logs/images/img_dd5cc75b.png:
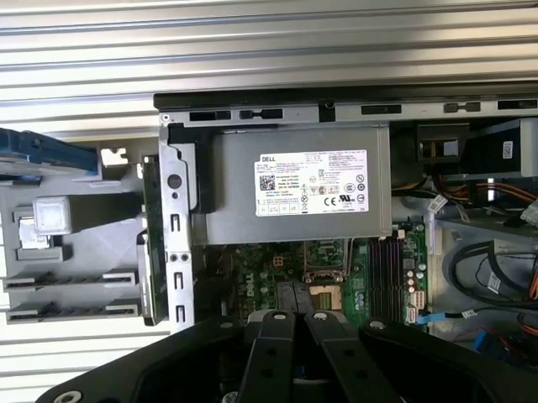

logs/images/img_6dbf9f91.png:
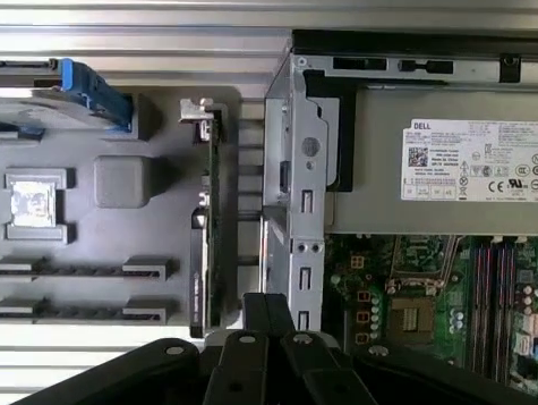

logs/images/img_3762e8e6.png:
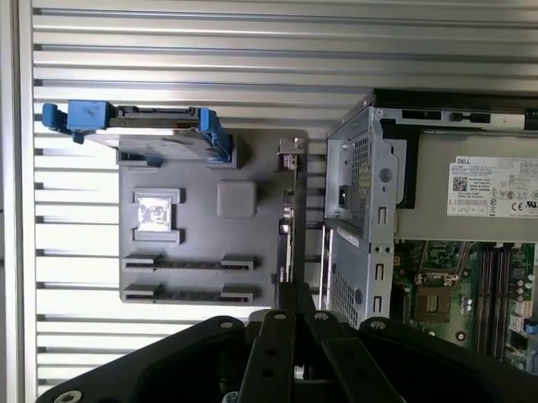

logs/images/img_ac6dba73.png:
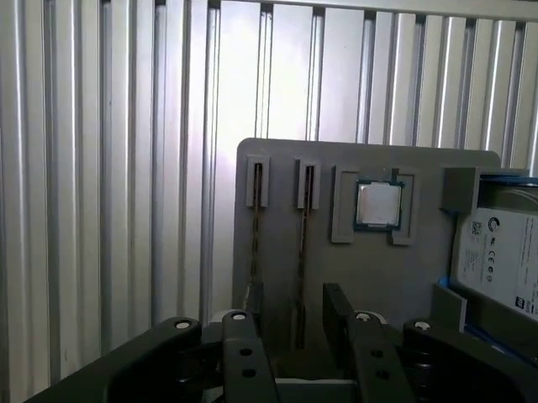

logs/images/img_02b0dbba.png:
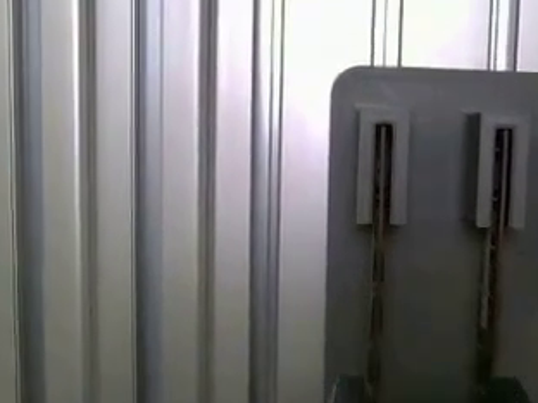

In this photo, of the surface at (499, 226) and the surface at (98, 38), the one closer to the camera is the surface at (499, 226).
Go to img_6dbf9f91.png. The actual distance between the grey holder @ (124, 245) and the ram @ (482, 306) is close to 0.31 m.
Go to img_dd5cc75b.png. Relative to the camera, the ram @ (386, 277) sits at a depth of 0.37 m.
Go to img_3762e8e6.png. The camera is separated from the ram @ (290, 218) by 0.31 m.
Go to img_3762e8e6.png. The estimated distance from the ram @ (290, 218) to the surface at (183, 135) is 0.13 m.
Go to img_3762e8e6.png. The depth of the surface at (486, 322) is 0.38 m.
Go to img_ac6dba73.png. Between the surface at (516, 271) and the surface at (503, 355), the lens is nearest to the surface at (503, 355).
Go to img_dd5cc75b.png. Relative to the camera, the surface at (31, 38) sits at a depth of 0.37 m.
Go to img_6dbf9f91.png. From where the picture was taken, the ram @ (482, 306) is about 0.40 m away.
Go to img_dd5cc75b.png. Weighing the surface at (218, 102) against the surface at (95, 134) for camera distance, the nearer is the surface at (218, 102).
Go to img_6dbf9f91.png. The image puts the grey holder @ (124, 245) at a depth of 0.37 m.
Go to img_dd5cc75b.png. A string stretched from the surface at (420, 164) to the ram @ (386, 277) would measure 0.13 m.
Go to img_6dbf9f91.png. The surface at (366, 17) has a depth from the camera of 0.38 m.
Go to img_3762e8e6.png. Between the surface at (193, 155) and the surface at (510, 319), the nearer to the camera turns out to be the surface at (193, 155).
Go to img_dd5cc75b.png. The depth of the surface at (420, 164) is 0.38 m.
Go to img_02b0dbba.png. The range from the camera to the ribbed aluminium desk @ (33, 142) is 0.24 m.
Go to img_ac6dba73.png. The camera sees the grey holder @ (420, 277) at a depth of 0.26 m.
